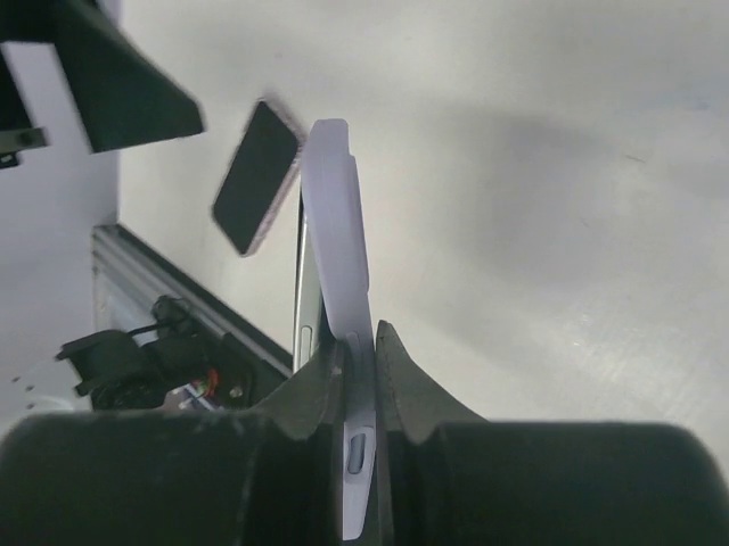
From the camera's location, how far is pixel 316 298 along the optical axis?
12.3cm

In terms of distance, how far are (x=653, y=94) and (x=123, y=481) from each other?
0.29 meters

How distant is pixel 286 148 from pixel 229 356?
0.836 ft

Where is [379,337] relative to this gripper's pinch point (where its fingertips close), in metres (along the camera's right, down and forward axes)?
(0.005, -0.001, -0.024)

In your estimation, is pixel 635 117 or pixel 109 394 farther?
pixel 109 394

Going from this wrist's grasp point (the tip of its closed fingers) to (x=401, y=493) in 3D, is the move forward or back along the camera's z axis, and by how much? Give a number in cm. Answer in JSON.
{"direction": "back", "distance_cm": 9.4}

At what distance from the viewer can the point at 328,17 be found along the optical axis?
13.71 inches

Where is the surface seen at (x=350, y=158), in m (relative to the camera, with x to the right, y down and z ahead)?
(-0.004, -0.027, 0.101)

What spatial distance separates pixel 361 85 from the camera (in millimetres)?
343

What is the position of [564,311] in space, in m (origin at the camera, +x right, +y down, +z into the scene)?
(0.126, 0.021, 0.282)

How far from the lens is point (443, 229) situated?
1.060ft

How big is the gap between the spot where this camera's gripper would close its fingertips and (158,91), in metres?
0.13

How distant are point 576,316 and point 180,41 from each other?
47.5 centimetres

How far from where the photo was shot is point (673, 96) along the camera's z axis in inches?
8.95

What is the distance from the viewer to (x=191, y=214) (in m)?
0.53

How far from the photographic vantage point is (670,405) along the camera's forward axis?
25.5cm

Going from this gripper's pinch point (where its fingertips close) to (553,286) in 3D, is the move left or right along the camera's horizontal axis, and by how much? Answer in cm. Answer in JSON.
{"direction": "right", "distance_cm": 12.1}

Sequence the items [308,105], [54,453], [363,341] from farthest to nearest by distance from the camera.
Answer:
[308,105]
[363,341]
[54,453]

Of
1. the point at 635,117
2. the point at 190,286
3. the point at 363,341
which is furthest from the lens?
the point at 190,286

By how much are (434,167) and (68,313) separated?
2.293 ft

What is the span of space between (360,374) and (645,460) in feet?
0.31

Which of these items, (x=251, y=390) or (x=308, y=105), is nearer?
(x=308, y=105)

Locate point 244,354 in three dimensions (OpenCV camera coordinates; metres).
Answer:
(-0.137, 0.086, 0.502)

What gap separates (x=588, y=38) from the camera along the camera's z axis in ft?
0.81

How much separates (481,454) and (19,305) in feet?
2.73

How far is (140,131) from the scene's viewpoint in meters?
0.19

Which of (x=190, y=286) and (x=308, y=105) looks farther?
(x=190, y=286)
